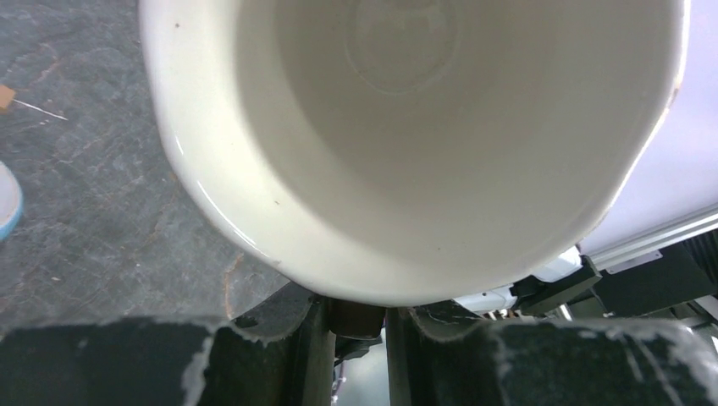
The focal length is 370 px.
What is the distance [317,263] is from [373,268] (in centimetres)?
1.3

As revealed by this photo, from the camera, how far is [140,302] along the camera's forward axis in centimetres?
38.1

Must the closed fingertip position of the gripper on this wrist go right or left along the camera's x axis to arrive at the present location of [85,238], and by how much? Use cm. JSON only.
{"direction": "left", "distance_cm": 27.6}

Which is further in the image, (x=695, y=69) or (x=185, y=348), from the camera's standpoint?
(x=695, y=69)

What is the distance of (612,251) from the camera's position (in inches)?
29.98

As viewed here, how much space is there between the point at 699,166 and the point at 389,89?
2.731 feet

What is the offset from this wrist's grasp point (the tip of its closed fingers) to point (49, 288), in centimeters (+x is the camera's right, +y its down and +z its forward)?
(-27.3, 5.5, 16.6)

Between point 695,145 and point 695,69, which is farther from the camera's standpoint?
point 695,145

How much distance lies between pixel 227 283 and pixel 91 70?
32.4cm

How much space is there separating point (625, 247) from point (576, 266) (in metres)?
0.39

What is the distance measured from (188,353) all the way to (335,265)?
5.3 centimetres

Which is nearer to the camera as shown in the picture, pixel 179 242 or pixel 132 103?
pixel 179 242

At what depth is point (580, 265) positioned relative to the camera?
0.47 meters

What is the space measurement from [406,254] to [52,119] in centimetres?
46.7

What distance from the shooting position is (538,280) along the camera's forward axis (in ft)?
1.62

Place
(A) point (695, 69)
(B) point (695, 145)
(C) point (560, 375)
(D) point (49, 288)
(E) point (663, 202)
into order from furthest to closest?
(E) point (663, 202), (B) point (695, 145), (A) point (695, 69), (D) point (49, 288), (C) point (560, 375)

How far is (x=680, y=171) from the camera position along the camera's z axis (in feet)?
2.23

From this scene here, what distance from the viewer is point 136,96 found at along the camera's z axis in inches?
20.06

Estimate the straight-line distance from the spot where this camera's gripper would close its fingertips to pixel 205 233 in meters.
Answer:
0.42

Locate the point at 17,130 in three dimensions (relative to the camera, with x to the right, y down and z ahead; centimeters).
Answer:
(-33.6, -7.1, 35.1)

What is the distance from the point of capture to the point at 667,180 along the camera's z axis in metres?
0.69

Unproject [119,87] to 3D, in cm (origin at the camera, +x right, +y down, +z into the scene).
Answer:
(-33.1, -15.8, 49.0)

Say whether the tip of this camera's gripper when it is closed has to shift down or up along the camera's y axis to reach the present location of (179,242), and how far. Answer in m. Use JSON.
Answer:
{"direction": "down", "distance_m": 0.030}

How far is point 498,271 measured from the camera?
0.08 meters

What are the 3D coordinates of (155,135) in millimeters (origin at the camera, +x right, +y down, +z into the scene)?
(-293, -96, 509)

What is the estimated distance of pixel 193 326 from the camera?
1.34 inches

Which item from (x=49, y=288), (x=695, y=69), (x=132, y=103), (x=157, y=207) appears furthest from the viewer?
(x=695, y=69)
